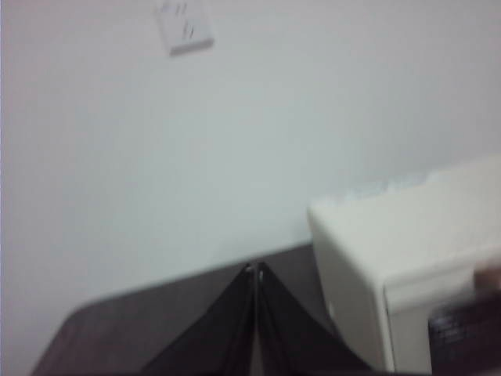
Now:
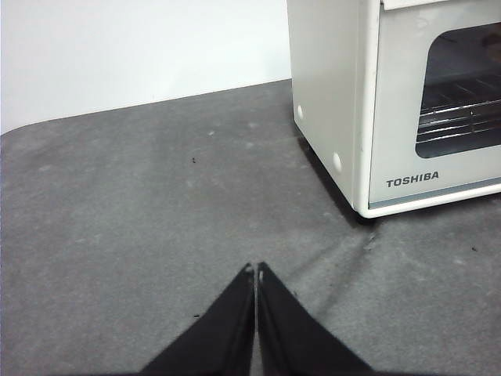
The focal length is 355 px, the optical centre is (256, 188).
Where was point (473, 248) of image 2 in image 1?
out of view
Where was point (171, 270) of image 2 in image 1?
out of view
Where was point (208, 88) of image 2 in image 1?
[243, 255]
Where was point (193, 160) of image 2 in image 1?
hidden
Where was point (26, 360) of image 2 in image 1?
out of view
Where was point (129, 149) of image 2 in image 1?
hidden
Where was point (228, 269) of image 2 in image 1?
out of view
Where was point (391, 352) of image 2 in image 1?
out of view
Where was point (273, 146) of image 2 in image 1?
hidden
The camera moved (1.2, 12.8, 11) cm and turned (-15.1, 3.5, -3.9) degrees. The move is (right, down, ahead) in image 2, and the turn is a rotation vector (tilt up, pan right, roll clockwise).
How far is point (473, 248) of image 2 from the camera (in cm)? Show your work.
Same point in image 1: out of view, so can't triangulate
Depth by eye: about 27.8 cm
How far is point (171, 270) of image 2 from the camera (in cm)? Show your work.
Same point in image 1: out of view, so can't triangulate
Depth by eye: about 29.7 cm
